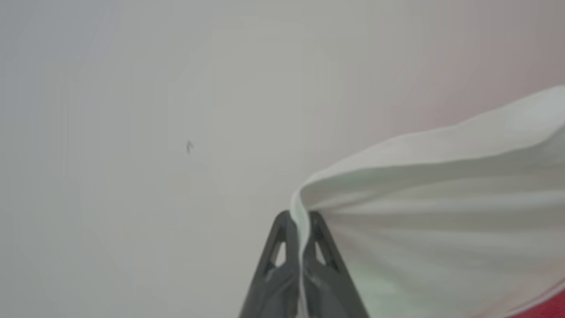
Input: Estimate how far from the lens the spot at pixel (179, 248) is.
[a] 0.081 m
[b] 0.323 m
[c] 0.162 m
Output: b
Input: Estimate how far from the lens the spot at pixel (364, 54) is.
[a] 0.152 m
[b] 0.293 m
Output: b
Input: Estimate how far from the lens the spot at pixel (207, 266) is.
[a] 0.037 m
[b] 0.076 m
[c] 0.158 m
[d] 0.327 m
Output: d
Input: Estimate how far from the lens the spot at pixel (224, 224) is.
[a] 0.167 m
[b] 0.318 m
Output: b
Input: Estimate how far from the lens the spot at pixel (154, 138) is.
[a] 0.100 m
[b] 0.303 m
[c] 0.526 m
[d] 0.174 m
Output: b
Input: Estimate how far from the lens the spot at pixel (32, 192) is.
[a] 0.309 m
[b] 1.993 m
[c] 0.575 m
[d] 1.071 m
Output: a
